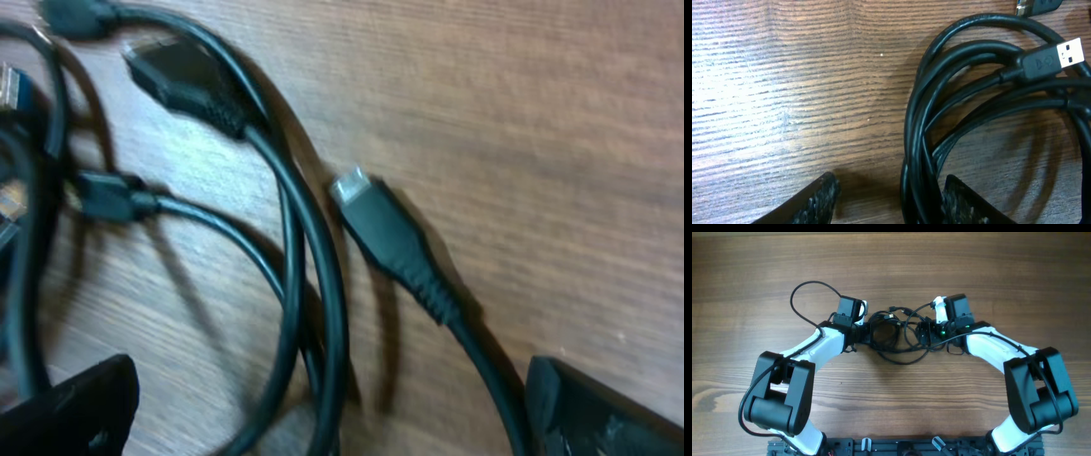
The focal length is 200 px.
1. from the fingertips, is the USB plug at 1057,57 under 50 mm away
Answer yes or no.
No.
